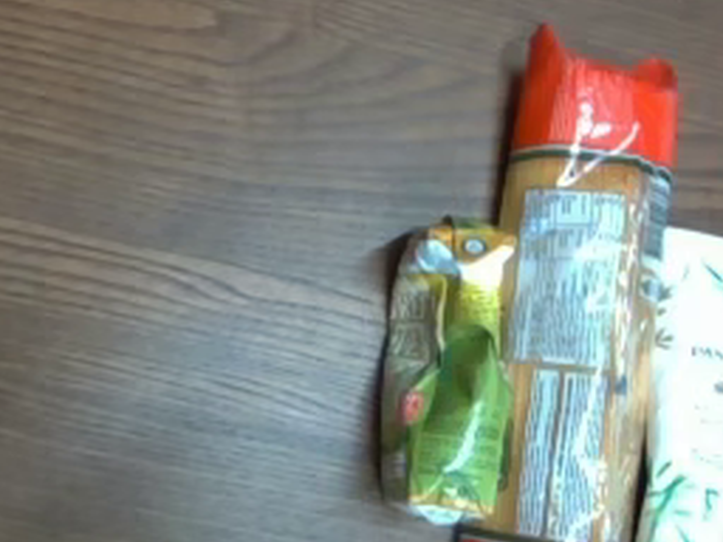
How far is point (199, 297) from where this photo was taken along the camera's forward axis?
0.432 m

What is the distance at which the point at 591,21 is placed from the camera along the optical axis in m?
0.504

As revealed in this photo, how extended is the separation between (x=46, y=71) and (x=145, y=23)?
0.054 metres

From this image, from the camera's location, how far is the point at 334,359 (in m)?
0.443

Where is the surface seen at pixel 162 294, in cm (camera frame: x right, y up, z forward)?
(-9.5, -1.1, 42.8)

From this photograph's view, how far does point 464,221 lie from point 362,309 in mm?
73

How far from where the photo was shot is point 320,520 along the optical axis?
16.91 inches

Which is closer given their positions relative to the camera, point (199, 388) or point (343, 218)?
point (199, 388)

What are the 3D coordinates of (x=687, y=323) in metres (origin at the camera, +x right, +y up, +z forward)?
(0.152, -0.026, 0.459)

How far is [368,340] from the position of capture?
1.471 ft

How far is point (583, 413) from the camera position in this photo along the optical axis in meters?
0.423

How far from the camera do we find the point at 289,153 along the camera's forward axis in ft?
1.488

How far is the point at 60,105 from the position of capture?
1.411ft

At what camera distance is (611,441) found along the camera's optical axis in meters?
0.425

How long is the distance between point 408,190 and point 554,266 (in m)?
0.081

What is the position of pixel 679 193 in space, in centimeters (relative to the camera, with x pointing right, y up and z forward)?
(16.0, 3.9, 50.0)

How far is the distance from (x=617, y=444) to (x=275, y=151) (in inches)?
8.24

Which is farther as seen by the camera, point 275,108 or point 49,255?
point 275,108

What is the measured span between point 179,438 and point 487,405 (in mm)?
141

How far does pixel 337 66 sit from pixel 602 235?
15.1cm

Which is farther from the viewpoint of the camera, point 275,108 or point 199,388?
point 275,108
